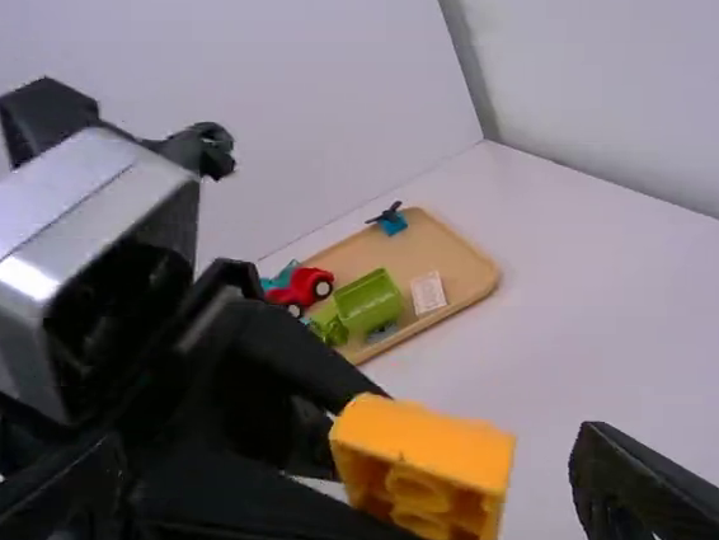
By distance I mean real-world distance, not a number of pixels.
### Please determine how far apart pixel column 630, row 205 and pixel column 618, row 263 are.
10.3 cm

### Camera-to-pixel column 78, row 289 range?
8.3 cm

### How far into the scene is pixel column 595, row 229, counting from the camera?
51.5 cm

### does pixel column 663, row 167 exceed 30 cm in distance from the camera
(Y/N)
Y

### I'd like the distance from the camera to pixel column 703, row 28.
40.6 cm

